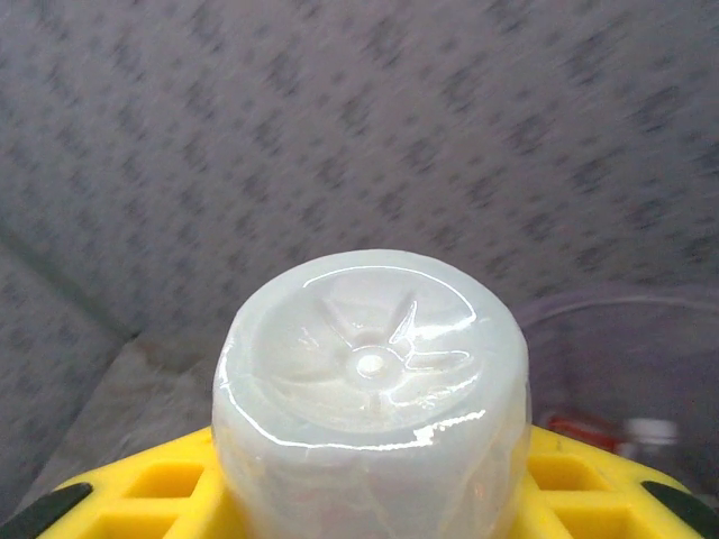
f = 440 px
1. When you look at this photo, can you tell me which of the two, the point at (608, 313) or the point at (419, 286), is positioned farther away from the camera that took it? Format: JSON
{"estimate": "point at (608, 313)"}
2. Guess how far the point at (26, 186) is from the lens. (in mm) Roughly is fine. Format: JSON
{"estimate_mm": 702}
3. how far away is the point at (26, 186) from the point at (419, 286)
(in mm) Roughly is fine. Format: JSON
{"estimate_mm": 840}
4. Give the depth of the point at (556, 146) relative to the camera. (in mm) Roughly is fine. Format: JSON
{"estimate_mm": 460}
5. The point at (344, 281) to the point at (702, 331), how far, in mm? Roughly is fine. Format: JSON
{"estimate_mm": 293}
